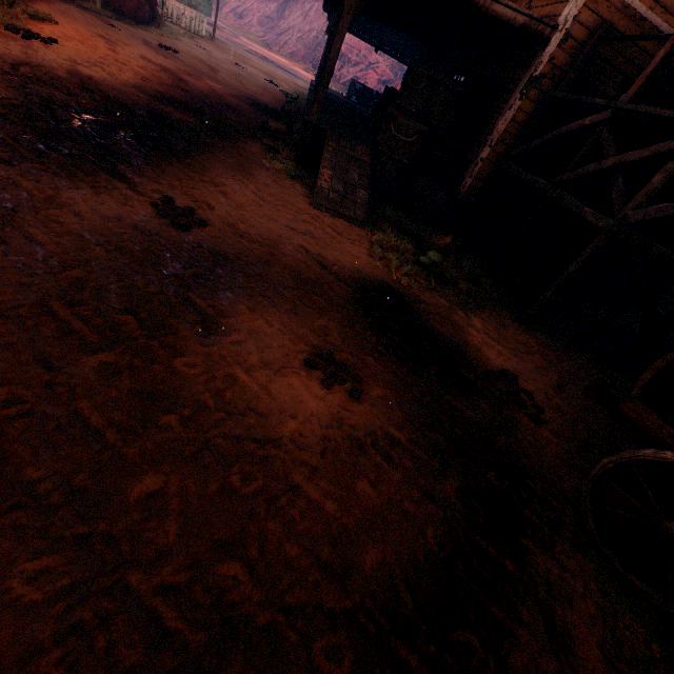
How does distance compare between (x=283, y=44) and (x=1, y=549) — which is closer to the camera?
(x=1, y=549)

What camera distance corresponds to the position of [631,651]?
7.53 ft

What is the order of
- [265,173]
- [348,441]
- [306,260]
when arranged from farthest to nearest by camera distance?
[265,173] > [306,260] > [348,441]

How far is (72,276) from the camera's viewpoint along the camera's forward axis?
9.06 ft

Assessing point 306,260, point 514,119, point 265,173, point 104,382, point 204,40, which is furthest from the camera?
point 204,40

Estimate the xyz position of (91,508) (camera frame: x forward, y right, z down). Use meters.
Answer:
(1.71, -1.25, 0.87)

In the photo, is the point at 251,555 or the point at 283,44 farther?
the point at 283,44

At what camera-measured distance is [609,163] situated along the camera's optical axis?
518 cm

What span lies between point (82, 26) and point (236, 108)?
4887 millimetres

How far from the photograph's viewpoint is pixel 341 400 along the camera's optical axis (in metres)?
2.94

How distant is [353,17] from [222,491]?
19.8m

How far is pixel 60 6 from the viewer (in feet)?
34.1

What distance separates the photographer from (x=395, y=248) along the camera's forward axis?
6.34m

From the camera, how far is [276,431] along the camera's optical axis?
97.3 inches

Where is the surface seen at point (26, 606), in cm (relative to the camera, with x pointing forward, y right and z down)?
(139, -128, 111)

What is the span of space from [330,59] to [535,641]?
27.8ft

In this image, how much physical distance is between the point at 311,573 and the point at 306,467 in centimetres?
63

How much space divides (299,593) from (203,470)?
0.87 m

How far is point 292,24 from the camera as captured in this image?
148 feet

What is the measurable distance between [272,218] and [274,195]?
3.28ft

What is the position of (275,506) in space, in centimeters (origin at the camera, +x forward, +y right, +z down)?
(207, -38, 104)

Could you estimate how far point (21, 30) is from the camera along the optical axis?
703 cm

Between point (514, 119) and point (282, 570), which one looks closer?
point (282, 570)
